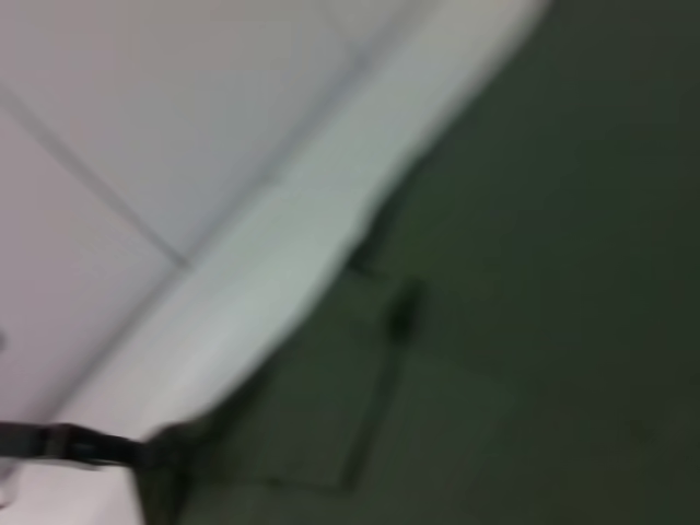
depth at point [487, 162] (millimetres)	617
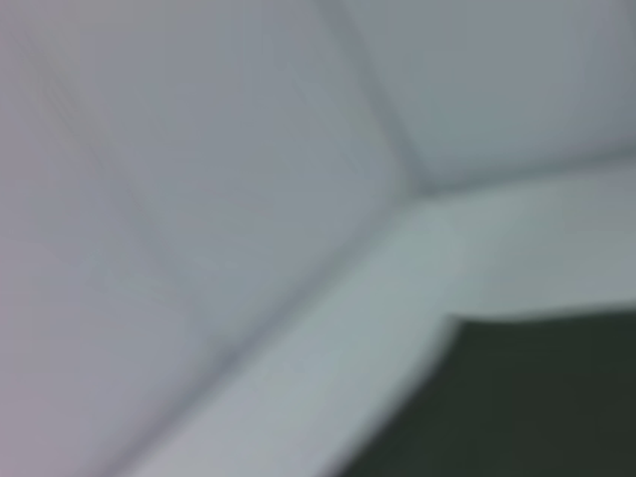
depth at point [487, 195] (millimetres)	1153
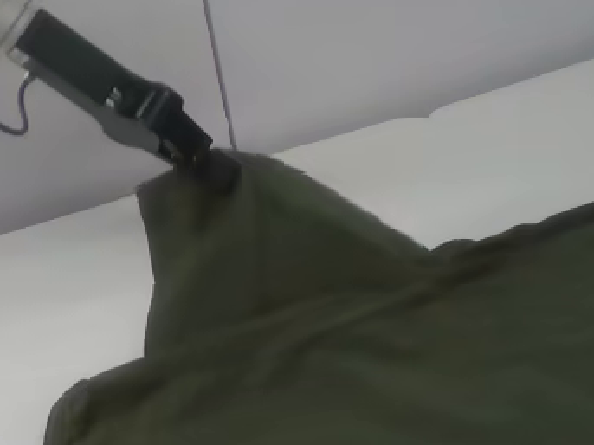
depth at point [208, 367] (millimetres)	526
